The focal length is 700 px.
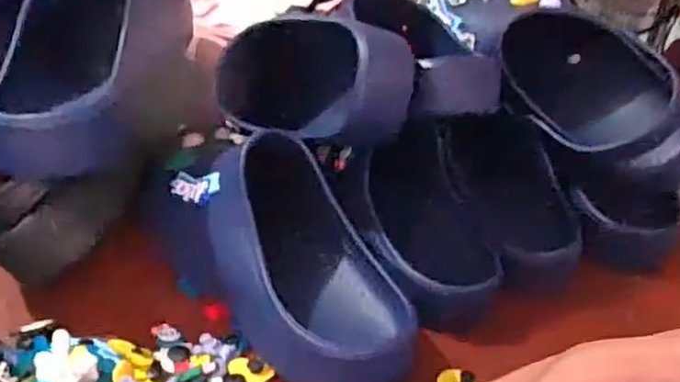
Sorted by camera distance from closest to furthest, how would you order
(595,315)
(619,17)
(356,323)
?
1. (356,323)
2. (595,315)
3. (619,17)

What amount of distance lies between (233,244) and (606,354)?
262mm

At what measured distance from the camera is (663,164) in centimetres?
53.3

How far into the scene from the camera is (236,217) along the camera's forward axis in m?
0.473

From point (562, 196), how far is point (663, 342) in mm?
285

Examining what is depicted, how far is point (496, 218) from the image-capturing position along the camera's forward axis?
55.3 centimetres

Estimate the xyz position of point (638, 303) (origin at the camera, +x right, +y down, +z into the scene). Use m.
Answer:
(0.211, 0.080, 0.496)

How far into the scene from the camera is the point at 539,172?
563 millimetres

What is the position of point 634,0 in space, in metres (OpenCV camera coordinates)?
(0.441, -0.285, 1.071)

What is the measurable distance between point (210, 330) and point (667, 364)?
0.306 meters

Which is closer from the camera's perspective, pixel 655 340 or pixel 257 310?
pixel 655 340

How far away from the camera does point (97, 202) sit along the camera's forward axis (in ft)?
1.583

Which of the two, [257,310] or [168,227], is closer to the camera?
[257,310]

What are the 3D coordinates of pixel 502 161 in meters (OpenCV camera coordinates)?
(0.129, -0.023, 0.561)

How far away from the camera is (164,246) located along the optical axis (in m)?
0.513

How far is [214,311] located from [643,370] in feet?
0.990

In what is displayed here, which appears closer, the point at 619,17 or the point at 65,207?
the point at 65,207

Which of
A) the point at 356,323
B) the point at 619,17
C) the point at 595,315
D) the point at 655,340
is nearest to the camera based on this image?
the point at 655,340

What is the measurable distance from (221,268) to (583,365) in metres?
0.264

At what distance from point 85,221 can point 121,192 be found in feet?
0.105

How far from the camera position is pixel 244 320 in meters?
0.461

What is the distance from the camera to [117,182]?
0.490 m

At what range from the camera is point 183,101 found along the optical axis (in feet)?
1.967
